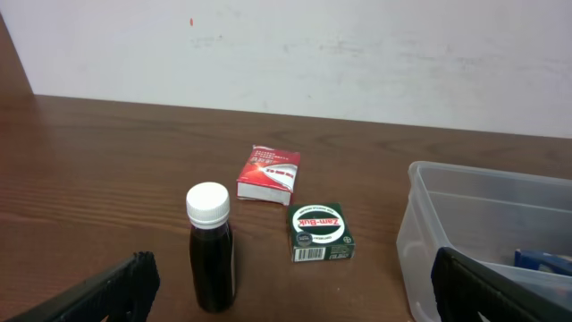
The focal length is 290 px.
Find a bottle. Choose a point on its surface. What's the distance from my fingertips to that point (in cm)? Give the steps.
Where the fingertips would meet: at (285, 264), depth ≈ 9.5 cm
Bottle: at (211, 245), depth ≈ 20.8 cm
Forward = object depth − fingertip depth = 20.8 − 9.5 = 11.3 cm
Right of the fingertips ≈ -5.4 cm
Down from the fingertips ≈ 2.6 cm
Total distance = √(forward² + right² + down²) = √(11.3² + (-5.4)² + 2.6²) = 12.8 cm
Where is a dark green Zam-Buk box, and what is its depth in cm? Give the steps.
Position in the image: (320, 235)
Opposite edges: (290, 233), (349, 230)
Size in pixels = √((349 − 290)² + (233 − 230)²) = 59 px
True size ≈ 6.2 cm
Depth = focal length × true size ÷ size in pixels = 290 × 6.2 ÷ 59 = 30.5 cm
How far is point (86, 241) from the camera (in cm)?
29.9
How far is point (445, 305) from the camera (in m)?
0.09
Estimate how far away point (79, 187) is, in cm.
37.2
